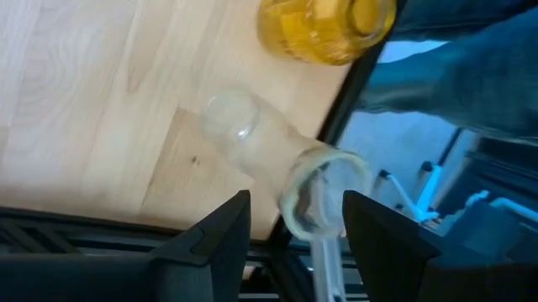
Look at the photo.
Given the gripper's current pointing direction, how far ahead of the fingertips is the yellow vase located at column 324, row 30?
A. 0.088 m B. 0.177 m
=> A.
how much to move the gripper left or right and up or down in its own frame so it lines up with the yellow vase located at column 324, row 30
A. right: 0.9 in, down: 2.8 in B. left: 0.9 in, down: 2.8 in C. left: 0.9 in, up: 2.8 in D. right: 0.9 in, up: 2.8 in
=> D.
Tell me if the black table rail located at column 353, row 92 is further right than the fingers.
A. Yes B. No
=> A.
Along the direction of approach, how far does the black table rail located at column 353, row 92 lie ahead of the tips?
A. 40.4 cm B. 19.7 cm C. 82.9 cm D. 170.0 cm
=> B.
